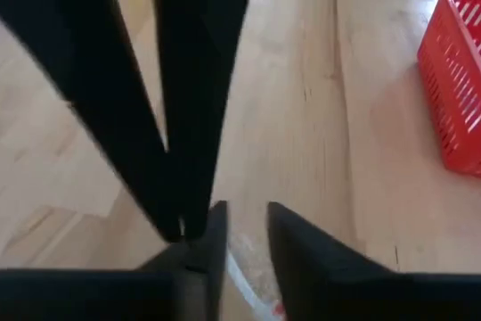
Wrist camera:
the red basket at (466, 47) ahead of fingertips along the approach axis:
93 mm.
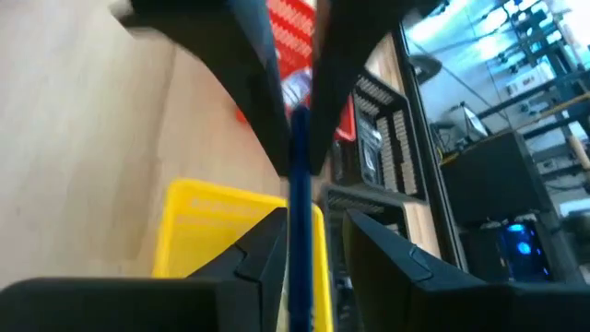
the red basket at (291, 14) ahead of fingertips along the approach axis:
267 mm.
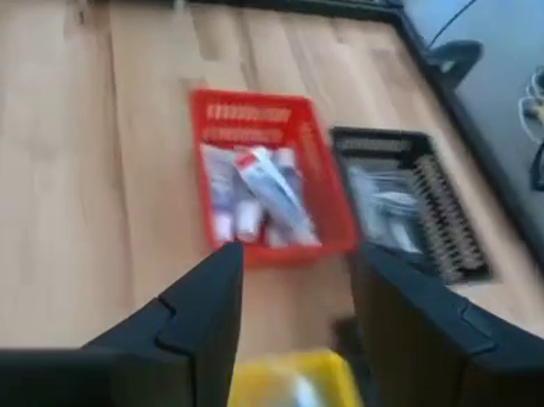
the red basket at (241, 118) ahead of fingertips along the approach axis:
311 mm.
